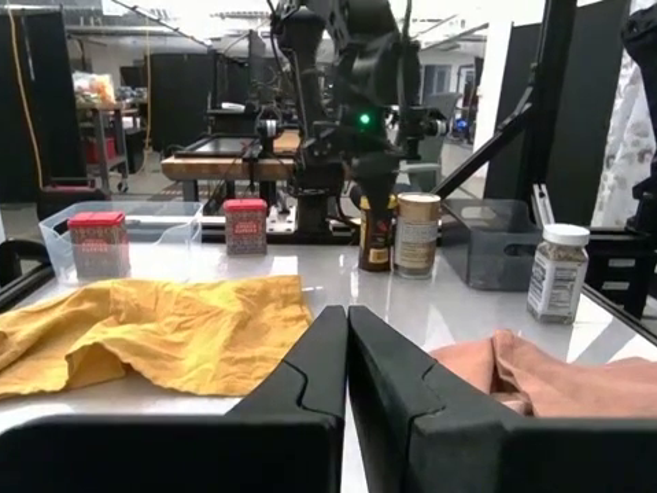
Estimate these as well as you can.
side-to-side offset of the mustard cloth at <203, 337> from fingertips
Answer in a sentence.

Measured left/right from the fingertips, the mustard cloth at <203, 337> sits 11.8 centimetres to the left.

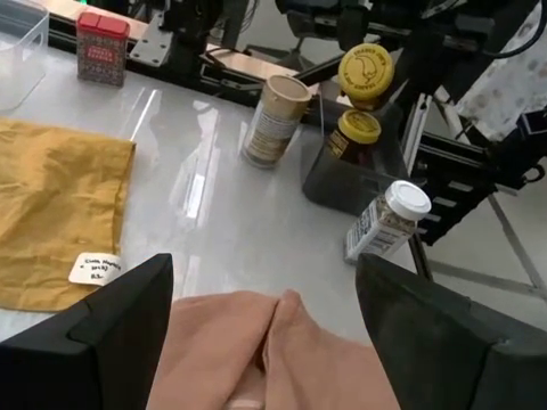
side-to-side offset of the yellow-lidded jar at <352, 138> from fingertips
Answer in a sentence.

Measured left/right from the fingertips, the yellow-lidded jar at <352, 138> sits 12.2 centimetres to the right.

